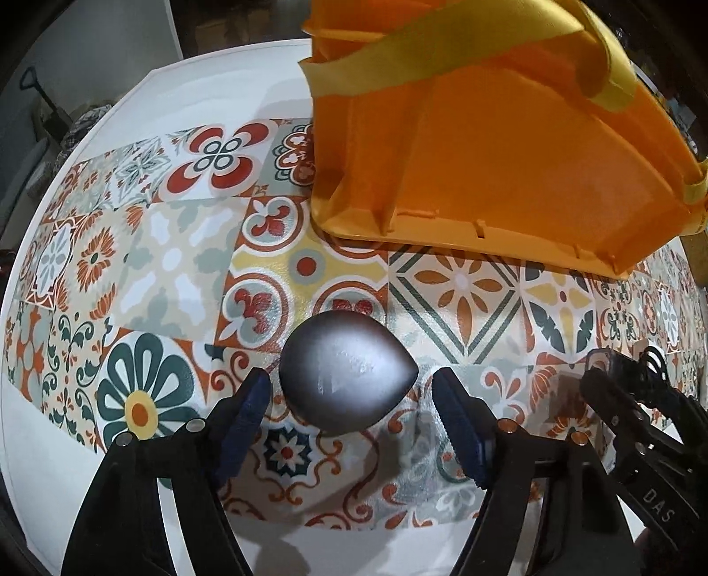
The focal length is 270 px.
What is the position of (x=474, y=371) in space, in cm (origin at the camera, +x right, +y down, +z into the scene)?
(6.8, 3.8, 13.6)

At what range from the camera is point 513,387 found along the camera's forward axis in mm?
134

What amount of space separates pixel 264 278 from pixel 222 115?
0.198 meters

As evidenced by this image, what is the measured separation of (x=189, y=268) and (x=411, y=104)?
0.148 meters

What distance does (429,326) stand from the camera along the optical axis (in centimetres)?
14.3

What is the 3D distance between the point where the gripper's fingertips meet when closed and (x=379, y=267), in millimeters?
61

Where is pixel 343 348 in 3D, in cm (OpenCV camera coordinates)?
(-0.3, 1.9, 10.9)

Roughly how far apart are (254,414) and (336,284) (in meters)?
0.083

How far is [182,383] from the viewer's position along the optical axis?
124 millimetres

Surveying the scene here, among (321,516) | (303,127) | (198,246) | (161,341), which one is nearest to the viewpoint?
(321,516)

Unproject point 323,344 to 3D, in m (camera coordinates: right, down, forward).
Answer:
(-0.011, 0.017, 0.110)

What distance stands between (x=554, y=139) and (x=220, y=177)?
0.208 m

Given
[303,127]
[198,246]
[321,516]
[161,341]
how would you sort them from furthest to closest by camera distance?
[303,127] > [198,246] > [161,341] > [321,516]

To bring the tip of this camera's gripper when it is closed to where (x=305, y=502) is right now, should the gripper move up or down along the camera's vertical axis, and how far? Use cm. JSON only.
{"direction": "down", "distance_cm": 6.6}

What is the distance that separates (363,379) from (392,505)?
0.076 metres

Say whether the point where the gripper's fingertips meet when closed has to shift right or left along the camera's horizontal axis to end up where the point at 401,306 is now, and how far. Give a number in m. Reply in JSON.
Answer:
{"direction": "right", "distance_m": 0.028}

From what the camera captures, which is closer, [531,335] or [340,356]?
[340,356]

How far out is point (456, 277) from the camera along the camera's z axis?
15.5 centimetres

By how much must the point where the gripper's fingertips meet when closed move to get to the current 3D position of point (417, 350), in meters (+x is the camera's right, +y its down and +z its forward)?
(0.035, -0.009, 0.008)

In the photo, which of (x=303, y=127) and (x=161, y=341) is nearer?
(x=161, y=341)

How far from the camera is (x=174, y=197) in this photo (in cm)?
16.5

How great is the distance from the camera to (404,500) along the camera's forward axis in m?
0.112

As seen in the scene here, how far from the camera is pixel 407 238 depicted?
0.142 metres

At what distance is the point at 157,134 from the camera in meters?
0.196

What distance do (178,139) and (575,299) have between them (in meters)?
0.376

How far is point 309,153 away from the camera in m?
0.182

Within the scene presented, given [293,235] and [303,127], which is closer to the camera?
[293,235]
